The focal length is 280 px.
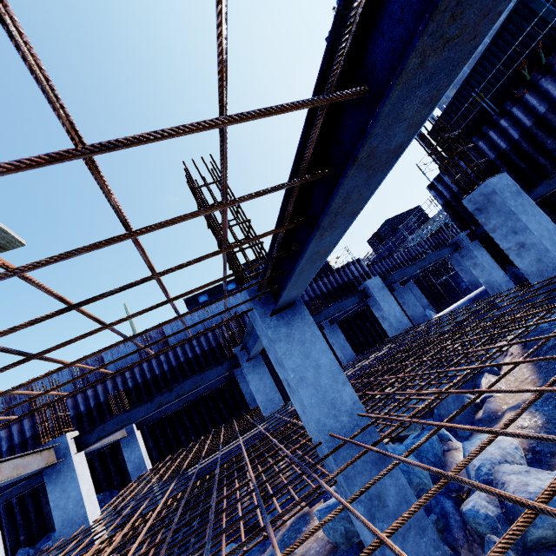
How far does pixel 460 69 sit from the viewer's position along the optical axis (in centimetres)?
98

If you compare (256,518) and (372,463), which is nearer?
(372,463)

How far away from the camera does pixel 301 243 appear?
225 centimetres

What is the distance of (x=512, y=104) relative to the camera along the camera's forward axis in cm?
1021

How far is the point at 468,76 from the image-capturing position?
12.2 meters

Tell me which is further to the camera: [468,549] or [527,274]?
[527,274]

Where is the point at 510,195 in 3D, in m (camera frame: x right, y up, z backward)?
(4.30, 1.53, -5.14)

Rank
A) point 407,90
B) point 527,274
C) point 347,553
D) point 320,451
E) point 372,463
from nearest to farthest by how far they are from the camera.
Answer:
point 407,90 < point 372,463 < point 320,451 < point 347,553 < point 527,274

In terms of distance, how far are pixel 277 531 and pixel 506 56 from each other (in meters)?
17.0

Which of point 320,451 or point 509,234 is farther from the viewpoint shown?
point 509,234

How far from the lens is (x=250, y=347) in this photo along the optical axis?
6.97 m

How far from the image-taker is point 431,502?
4961 mm

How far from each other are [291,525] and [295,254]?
24.7ft

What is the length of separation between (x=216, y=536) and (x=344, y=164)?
2958mm

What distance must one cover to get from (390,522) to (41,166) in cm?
392

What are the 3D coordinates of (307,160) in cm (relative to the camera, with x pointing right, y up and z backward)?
(15, 61, -143)

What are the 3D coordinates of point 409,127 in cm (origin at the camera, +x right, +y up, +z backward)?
(55, 63, -115)

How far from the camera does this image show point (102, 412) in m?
15.1

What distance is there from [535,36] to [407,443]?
1420 centimetres

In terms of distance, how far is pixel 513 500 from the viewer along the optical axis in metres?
1.09

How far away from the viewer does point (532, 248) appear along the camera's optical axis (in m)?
4.96

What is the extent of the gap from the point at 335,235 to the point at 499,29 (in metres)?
14.9

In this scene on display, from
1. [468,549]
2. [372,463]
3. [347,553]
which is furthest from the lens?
[347,553]
